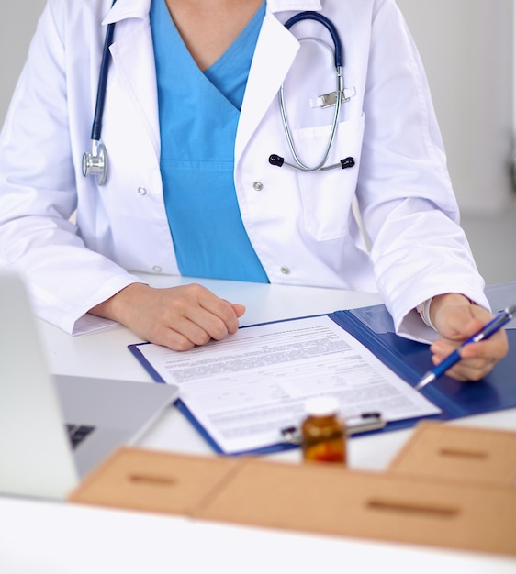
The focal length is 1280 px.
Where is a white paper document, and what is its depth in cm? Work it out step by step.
Position in the image: (282, 381)
Edge pixels: (163, 379), (428, 401)
Size in pixels = √((428 − 163)² + (401 − 379)²) = 266 px
Real size ≈ 26.8 cm
Distance from the camera = focal length × real size / size in pixels = 1280 × 26.8 / 266 = 129.0 cm
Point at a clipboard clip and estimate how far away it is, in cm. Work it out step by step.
Position in the image: (350, 423)
Edge pixels: (282, 436), (385, 420)
Size in pixels = √((385 − 282)² + (436 − 420)²) = 104 px
Real size ≈ 9.6 cm
Distance from the camera = focal length × real size / size in pixels = 1280 × 9.6 / 104 = 118.2 cm
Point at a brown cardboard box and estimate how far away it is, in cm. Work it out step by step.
Position in the image: (152, 480)
Edge pixels: (72, 493), (229, 475)
Size in pixels = √((229 − 72)² + (493 − 475)²) = 158 px
Real size ≈ 12.7 cm
Distance from the camera = focal length × real size / size in pixels = 1280 × 12.7 / 158 = 102.9 cm
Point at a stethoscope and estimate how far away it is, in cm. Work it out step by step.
Position in the image: (329, 99)
Edge pixels: (92, 126), (347, 97)
Size in pixels = √((347 − 92)² + (126 − 97)²) = 257 px
Real size ≈ 33.1 cm
Distance from the camera = focal length × real size / size in pixels = 1280 × 33.1 / 257 = 164.9 cm
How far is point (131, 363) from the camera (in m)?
1.373
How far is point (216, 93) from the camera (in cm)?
163.3
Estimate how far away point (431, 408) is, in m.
1.232
